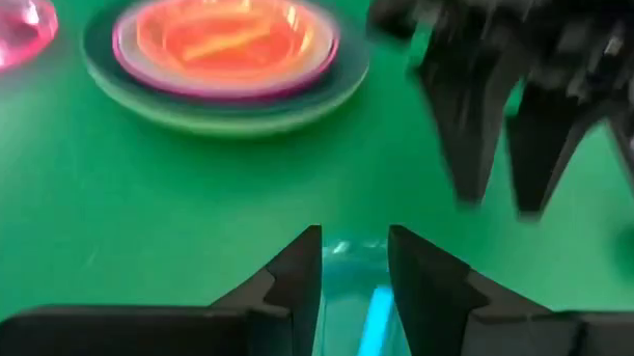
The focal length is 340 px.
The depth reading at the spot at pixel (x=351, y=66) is 28.9 centimetres.
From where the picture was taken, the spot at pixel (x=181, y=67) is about 26.6 centimetres away.
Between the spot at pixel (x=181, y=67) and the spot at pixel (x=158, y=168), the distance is 8.2 centimetres.
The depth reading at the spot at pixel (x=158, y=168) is 25.3 centimetres.
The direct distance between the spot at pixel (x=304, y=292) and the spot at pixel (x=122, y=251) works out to 18.5 centimetres.
